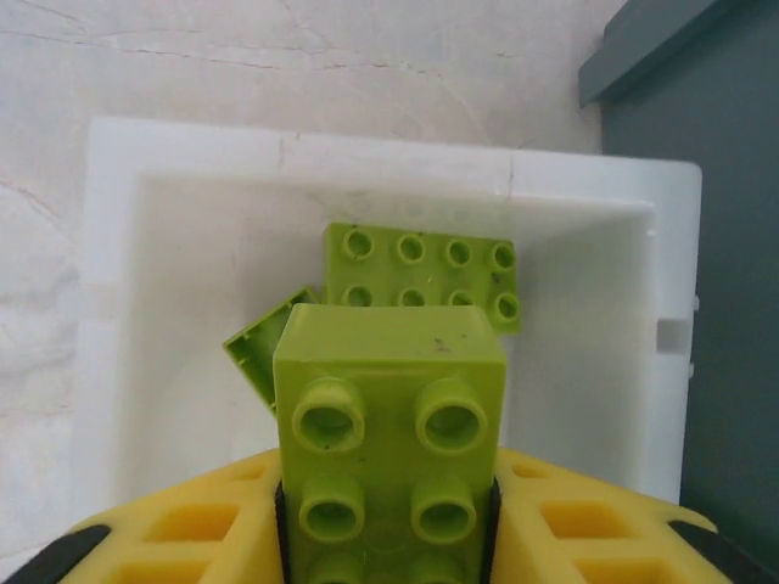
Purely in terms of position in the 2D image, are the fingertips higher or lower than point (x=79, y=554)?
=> Higher
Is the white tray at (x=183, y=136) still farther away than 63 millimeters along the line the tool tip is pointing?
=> No
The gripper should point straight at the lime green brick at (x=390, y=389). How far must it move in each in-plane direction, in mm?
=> Right: 0 millimeters, up: 31 millimeters
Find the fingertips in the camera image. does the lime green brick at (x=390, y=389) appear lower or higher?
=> Higher
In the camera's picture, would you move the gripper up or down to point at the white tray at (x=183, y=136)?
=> Up
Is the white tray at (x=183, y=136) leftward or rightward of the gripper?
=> Left
